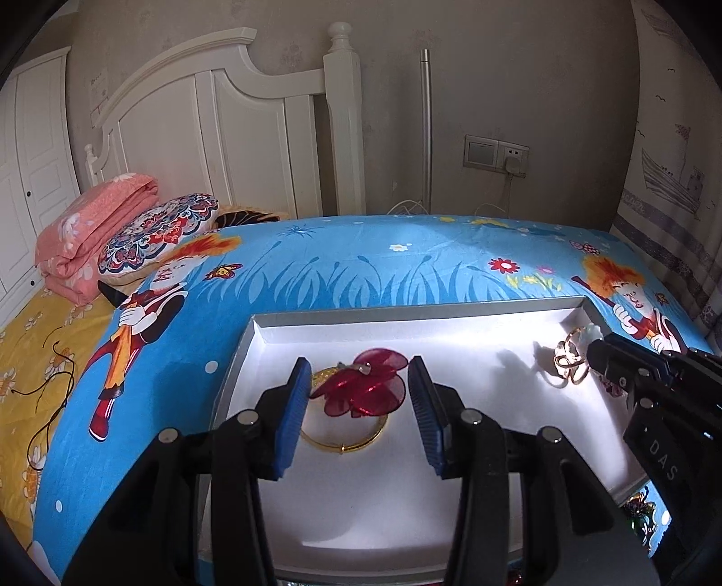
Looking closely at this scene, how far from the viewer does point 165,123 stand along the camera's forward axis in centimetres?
67.2

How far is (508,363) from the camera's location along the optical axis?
0.185m

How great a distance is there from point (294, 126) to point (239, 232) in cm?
44.3

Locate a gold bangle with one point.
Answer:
[348,440]

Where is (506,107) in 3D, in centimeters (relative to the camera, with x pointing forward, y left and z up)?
(50.8, -36.7, 47.8)

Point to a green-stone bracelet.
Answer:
(639,514)

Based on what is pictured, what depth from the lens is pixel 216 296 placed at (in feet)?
0.896

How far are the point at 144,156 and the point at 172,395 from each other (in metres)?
1.148

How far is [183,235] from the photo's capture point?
0.512 m

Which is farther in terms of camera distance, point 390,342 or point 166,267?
point 166,267

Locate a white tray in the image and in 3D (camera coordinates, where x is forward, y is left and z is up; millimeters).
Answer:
(406, 519), at (114, -25, -121)

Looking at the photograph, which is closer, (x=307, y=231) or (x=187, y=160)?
(x=307, y=231)

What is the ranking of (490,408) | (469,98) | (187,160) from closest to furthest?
(490,408)
(469,98)
(187,160)

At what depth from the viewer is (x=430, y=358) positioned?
19.4cm

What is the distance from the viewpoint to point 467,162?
2.072ft

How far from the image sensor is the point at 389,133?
639 mm

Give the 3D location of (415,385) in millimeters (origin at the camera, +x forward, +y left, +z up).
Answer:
(103, -21, -34)

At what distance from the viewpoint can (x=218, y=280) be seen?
296 mm

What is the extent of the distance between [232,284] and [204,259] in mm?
85

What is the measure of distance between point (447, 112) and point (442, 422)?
2.390 feet

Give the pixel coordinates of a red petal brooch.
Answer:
(366,388)
